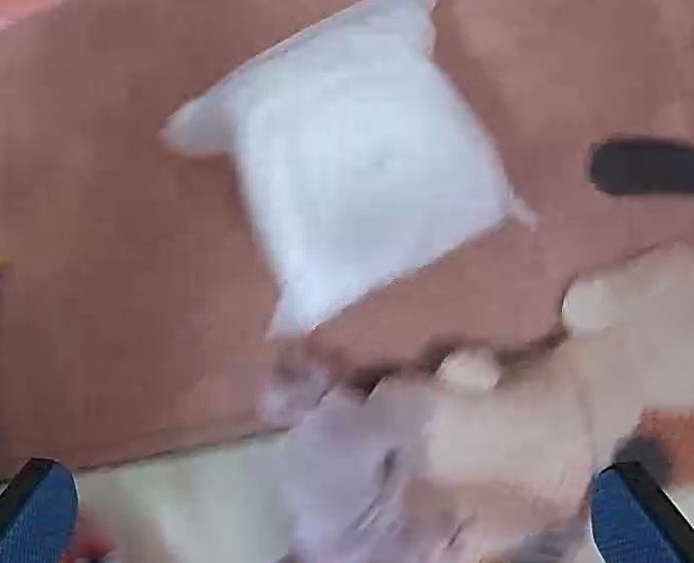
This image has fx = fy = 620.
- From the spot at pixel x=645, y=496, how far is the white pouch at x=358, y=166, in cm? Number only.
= 16.6
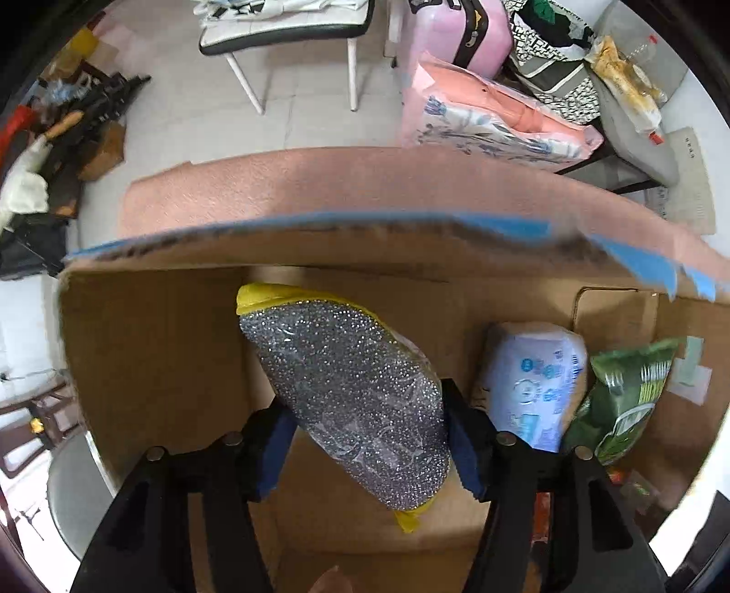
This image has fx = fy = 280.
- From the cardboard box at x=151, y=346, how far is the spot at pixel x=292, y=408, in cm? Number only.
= 5.5
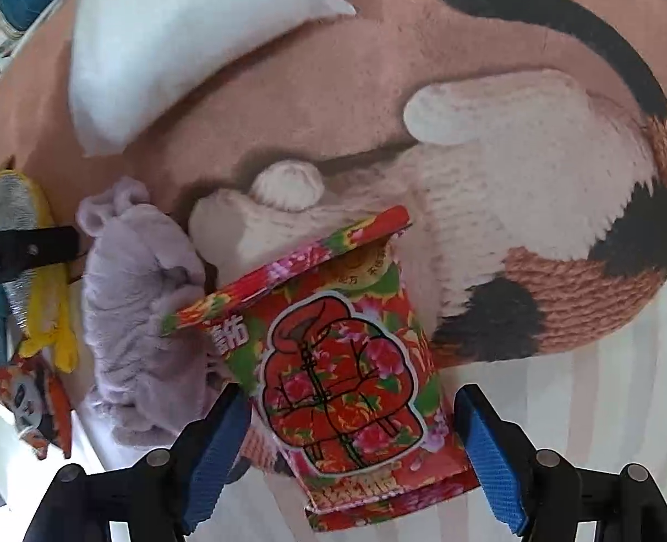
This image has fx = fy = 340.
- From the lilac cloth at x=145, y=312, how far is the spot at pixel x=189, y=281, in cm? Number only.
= 2.2
